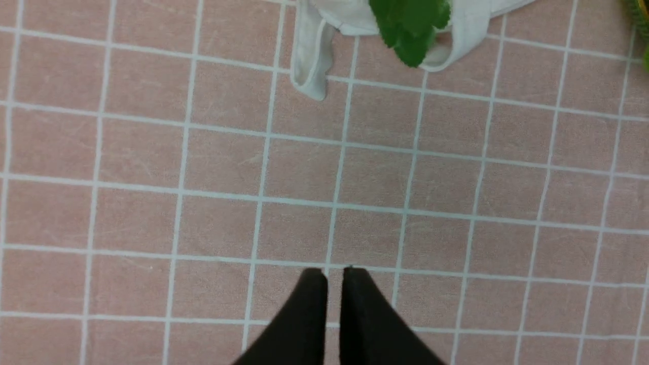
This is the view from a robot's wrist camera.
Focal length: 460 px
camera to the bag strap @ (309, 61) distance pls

Approximately 26.7 centimeters

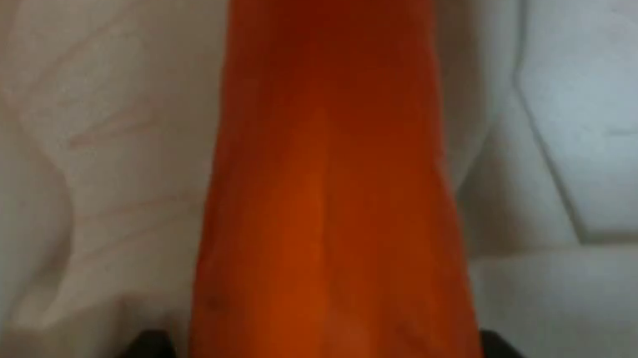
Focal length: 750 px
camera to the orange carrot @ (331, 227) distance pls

Approximately 8.3 centimeters

